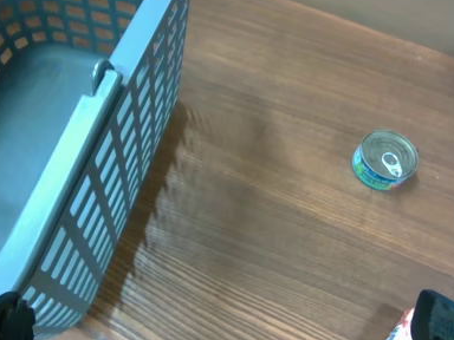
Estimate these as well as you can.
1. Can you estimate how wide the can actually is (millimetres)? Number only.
82
